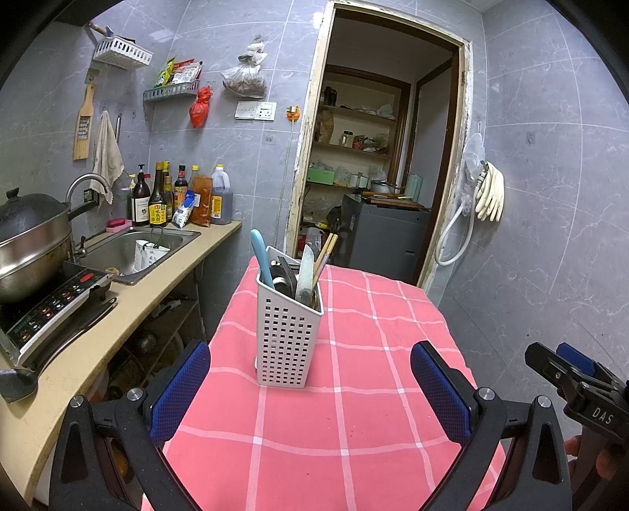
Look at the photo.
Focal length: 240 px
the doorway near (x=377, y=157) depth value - 83.2 in.
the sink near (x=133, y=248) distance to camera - 29.9 in.
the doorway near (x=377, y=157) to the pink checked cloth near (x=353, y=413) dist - 92.1 in.
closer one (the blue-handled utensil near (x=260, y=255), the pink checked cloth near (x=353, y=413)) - The blue-handled utensil.
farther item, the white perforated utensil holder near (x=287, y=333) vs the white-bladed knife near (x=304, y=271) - The white-bladed knife.
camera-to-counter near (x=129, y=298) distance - 16.0 in.
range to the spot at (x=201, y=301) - 47.4 in.
